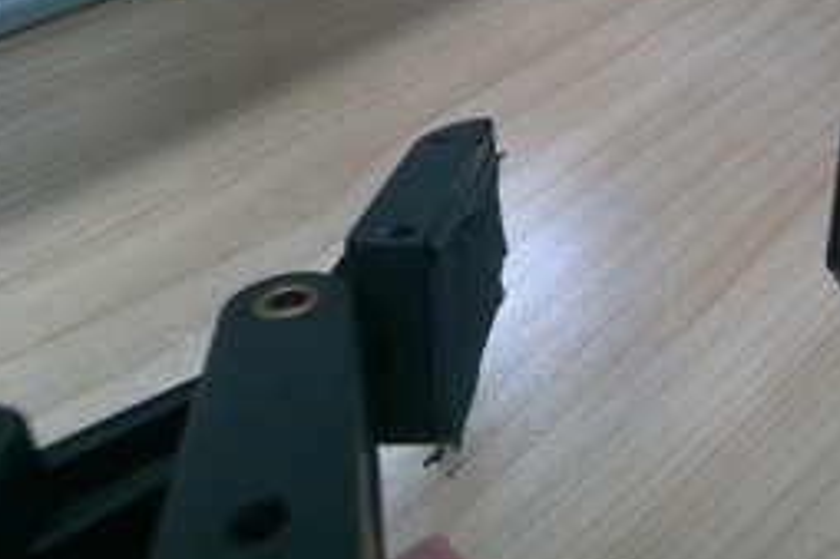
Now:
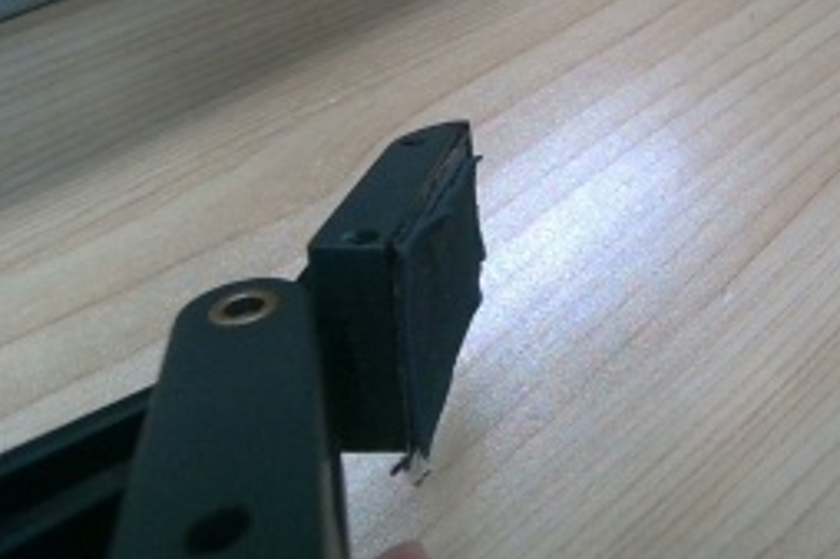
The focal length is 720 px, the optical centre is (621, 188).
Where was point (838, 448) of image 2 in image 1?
[823, 460]
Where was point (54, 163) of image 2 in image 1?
[49, 182]
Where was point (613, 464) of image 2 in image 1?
[604, 478]
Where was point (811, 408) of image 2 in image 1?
[797, 421]
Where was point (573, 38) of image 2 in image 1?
[563, 58]
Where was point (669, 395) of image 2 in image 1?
[658, 409]
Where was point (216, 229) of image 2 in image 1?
[211, 247]
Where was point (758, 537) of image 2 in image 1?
[746, 548]
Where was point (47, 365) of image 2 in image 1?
[42, 383]
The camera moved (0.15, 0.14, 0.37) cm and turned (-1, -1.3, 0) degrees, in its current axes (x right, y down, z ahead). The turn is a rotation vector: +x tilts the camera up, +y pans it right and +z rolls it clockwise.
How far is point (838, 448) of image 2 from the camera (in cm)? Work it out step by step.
Match in image 1: (823, 460)
Lens distortion: small
With the camera's turn undone = (823, 460) rotated by (1, 1.3, 0) degrees = (839, 447)
Parallax in x = 839 − 838 = 1 px, too small to triangulate
Estimated depth ≈ 14.8 cm
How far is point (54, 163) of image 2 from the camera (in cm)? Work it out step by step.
Match in image 1: (49, 182)
Lens distortion: small
With the camera's turn undone = (49, 182) rotated by (1, 1.3, 0) degrees = (75, 170)
Parallax in x = 75 − 54 = 21 px
Pixels from centre = 75 − 621 = -546 px
Depth = (focal length × move right − pixels from centre × move ahead) / parallax = (720 × 0.15 − (-546) × 0.37) / 21 = (108 − (-202.02)) / 21 = 310.02 / 21 = 14.8 cm
